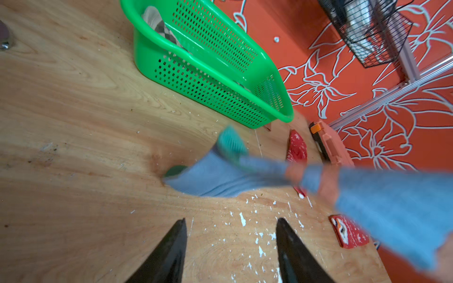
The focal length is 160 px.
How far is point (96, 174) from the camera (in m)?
0.172
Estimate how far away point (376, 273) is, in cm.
46.1
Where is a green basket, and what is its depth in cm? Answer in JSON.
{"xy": [230, 71], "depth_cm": 47.9}
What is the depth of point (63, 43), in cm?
21.5
